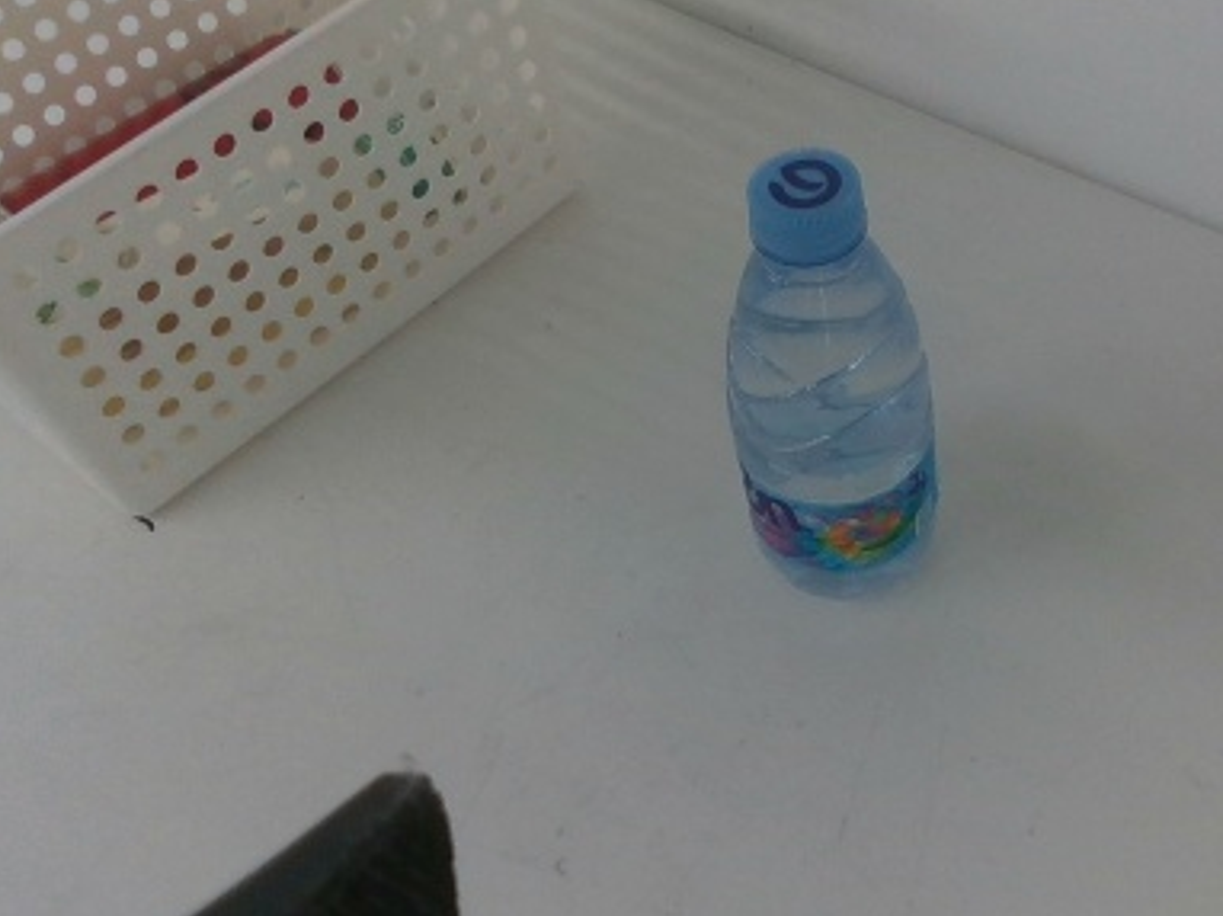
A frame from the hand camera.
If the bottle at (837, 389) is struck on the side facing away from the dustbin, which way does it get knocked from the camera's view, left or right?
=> Left.
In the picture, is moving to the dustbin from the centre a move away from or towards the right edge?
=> Away from.
